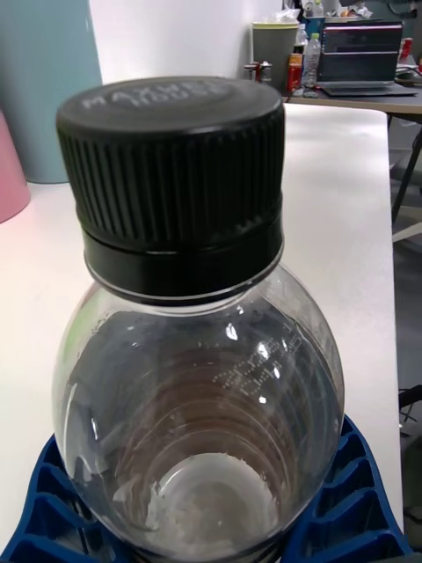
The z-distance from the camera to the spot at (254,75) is 147.7 cm.
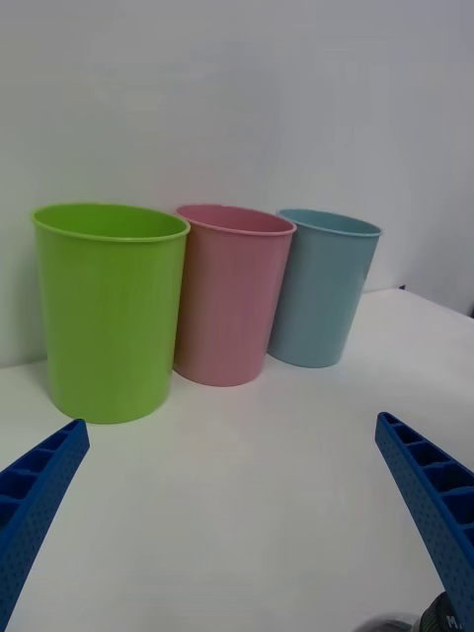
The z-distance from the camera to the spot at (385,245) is 94.8 cm.
